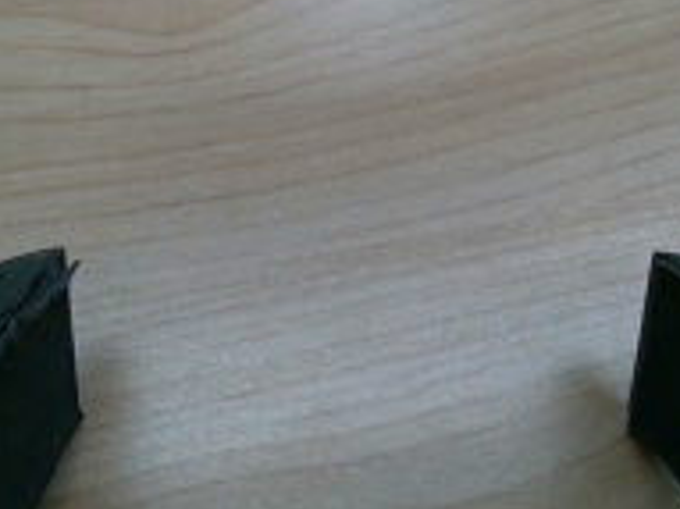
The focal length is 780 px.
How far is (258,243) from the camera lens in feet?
0.381

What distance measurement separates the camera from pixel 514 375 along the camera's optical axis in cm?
10.9

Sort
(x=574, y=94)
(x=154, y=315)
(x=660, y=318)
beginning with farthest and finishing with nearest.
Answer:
(x=574, y=94), (x=154, y=315), (x=660, y=318)

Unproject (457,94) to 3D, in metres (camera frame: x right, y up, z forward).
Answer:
(0.019, 0.027, 0.132)

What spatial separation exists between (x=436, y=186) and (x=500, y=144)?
0.014m

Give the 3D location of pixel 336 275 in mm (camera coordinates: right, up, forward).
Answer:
(-1, -3, 114)

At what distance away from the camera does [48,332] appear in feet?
0.259

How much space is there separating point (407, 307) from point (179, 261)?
3.4cm

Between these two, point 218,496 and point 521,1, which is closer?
point 218,496

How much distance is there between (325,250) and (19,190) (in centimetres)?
4.9

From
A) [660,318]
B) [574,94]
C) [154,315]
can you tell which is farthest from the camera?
[574,94]

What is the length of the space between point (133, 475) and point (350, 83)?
0.236 feet

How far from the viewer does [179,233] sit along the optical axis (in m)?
0.116

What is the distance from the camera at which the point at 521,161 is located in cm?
12.6

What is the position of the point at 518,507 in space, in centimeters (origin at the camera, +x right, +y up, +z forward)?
(2.3, -3.2, 10.0)

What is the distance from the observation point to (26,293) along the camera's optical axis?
78mm

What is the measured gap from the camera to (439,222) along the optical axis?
12.0 centimetres

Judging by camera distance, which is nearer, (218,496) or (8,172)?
(218,496)

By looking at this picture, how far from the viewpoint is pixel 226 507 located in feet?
0.321

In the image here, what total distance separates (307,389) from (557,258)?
0.140ft

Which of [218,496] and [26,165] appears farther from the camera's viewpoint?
[26,165]

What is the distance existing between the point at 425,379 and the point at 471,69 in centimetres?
5.7

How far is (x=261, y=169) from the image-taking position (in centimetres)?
12.2
